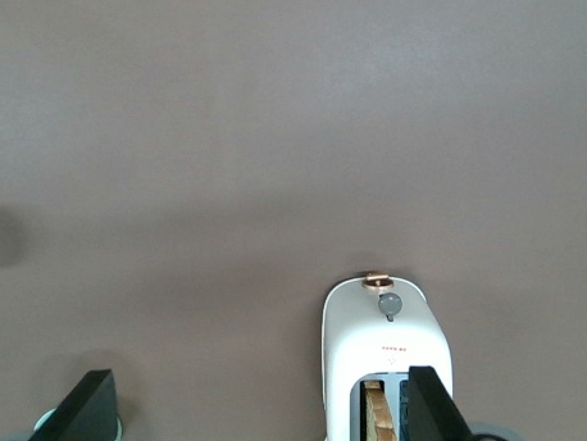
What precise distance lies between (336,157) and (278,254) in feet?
0.49

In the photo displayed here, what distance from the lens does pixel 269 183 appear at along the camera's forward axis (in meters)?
0.65

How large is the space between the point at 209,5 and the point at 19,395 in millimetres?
616

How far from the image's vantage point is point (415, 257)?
657 mm

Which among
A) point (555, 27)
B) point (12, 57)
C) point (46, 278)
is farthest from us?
point (46, 278)

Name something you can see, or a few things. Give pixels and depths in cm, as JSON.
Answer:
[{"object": "toaster", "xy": [387, 372], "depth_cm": 51.4}]

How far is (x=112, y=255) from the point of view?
26.81 inches

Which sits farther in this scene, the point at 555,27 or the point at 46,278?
the point at 46,278

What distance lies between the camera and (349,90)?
0.61 metres

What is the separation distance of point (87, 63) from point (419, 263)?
0.50 metres

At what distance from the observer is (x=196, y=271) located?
26.71 inches

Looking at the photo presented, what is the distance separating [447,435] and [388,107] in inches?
21.40

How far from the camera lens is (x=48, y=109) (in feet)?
2.11

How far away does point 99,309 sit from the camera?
2.295 ft

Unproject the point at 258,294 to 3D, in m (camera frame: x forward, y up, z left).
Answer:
(0.681, -0.099, 0.048)

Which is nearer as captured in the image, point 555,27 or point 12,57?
point 555,27

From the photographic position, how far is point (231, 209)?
0.66m

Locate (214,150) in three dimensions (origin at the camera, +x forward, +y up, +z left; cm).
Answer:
(64.1, 9.1, 10.2)
